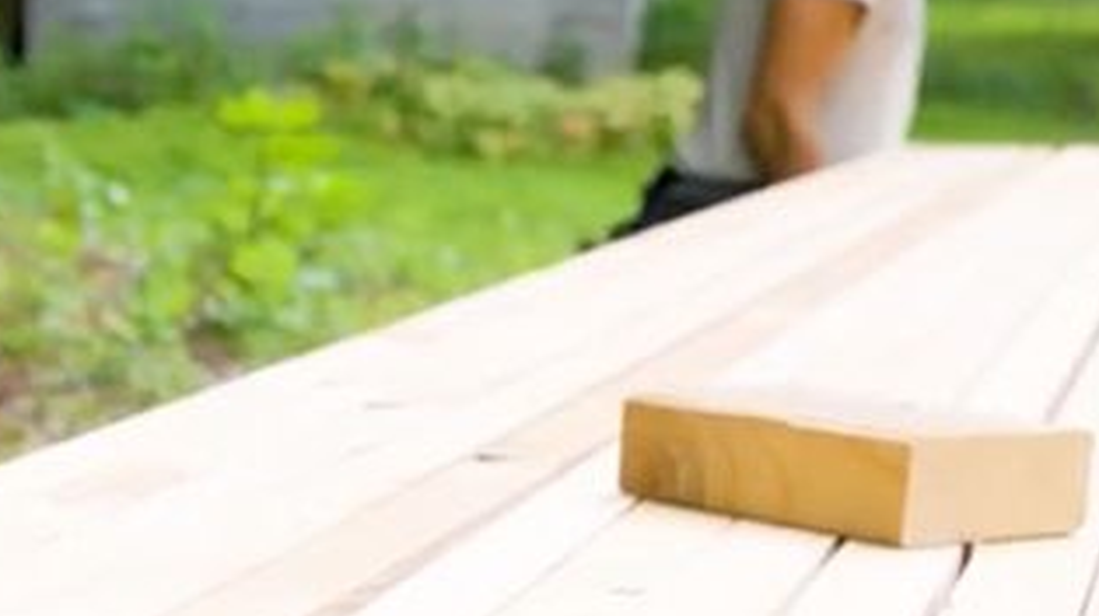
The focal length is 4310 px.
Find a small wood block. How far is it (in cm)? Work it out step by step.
Location: (855, 467)
Opposite edges: (621, 442), (1086, 488)
Size in the image = √((1086 − 621)² + (488 − 442)²) = 467 px
True size ≈ 14.6 cm
Distance from the camera = focal length × true size / size in the image = 4310 × 14.6 / 467 = 134.7 cm
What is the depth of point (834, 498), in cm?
134.8
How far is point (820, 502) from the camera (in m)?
1.353
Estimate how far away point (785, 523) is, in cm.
137.0
